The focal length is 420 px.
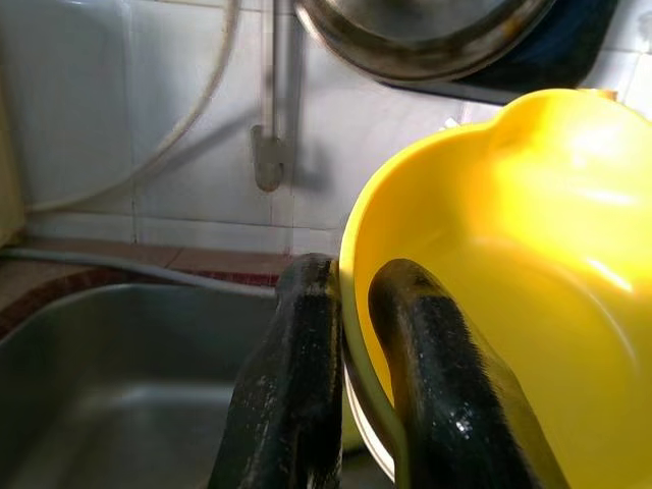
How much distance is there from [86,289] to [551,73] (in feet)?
1.71

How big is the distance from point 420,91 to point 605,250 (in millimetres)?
348

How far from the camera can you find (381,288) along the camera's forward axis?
0.09 m

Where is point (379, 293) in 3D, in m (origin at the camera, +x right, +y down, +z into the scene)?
(0.011, 0.011, 0.091)

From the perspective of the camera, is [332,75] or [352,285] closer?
[352,285]

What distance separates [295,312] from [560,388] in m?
0.11

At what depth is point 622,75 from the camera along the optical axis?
1.517ft

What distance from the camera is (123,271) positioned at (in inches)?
17.13

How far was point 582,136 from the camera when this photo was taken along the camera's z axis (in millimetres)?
142

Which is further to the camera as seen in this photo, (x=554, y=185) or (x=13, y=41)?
(x=13, y=41)

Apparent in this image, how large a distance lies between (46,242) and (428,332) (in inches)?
20.71

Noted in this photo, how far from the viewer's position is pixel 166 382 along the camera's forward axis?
1.509 ft

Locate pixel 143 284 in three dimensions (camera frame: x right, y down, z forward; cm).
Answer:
(-19.7, 4.2, 43.1)

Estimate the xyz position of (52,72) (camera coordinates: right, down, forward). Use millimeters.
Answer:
(-294, -182, 429)

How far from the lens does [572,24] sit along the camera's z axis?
1.295 feet

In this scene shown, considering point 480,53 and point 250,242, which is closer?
point 480,53

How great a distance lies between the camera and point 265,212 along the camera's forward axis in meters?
0.50

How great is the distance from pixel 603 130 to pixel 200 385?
454 millimetres

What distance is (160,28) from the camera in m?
0.42

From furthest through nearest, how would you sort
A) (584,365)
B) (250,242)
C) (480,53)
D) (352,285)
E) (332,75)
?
(250,242) → (332,75) → (480,53) → (584,365) → (352,285)

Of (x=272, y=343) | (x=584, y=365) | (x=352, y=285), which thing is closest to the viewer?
(x=272, y=343)

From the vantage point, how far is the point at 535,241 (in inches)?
6.31

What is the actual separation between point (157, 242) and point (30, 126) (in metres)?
0.18
